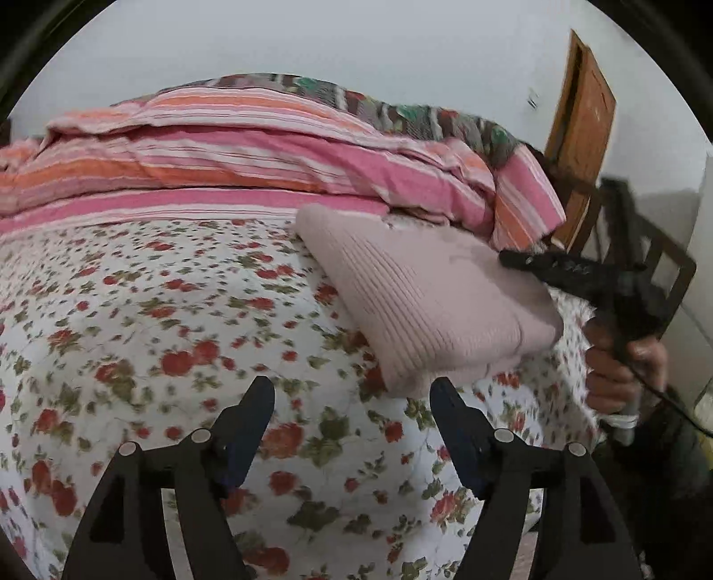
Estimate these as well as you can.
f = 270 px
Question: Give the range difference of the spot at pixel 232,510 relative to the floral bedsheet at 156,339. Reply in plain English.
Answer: Estimated -0.058m.

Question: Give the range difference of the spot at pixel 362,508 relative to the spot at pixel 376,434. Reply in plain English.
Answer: Estimated -0.033m.

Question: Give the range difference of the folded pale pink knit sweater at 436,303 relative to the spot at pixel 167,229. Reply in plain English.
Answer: Estimated -0.124m.

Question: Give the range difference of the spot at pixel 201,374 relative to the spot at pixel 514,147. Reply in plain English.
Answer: Estimated -0.390m.

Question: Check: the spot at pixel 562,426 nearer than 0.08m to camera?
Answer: No

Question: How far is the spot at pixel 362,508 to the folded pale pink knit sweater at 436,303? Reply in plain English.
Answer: 0.141m

